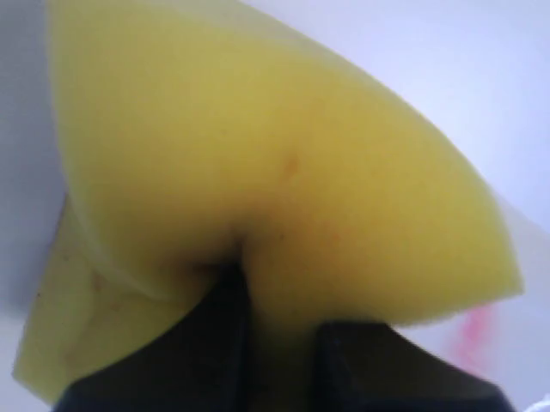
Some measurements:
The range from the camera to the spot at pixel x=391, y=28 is 5.1in.
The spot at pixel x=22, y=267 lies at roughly 5.4in from the camera.
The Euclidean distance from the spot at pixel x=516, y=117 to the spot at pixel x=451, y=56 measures 1.3in.
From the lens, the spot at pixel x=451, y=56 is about 5.4in away.
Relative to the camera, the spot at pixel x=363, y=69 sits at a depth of 5.2in.
